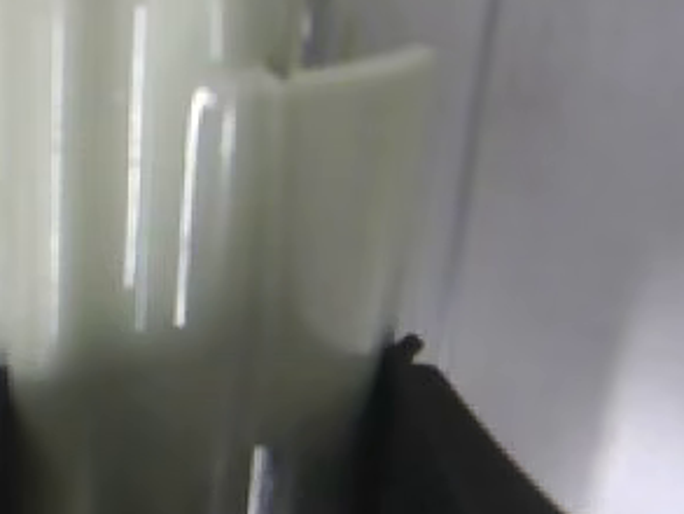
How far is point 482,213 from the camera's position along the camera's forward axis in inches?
5.94

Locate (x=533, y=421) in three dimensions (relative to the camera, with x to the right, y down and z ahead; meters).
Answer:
(0.024, 0.021, 0.152)

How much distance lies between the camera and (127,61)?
9.3 cm

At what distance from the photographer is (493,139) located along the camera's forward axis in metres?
0.148

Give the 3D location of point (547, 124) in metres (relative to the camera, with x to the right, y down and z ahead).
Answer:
(0.025, -0.016, 0.142)

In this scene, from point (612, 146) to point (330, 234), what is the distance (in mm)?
54

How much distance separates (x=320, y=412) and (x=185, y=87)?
0.103 ft

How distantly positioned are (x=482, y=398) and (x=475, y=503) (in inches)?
2.63

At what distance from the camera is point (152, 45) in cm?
9.2

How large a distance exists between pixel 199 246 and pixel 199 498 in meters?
0.024

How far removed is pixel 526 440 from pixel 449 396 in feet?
0.156

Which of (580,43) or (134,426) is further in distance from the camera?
(580,43)

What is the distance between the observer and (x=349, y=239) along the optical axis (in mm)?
95

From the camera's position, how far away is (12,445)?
0.335ft

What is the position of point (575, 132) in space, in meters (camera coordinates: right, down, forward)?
(0.027, -0.015, 0.140)

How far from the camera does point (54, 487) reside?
10.9 cm

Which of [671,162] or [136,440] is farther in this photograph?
[671,162]

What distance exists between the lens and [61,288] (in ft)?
0.337

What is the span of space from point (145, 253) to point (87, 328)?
0.034ft

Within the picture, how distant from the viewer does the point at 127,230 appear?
9.8 cm

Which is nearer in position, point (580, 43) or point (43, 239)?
point (43, 239)
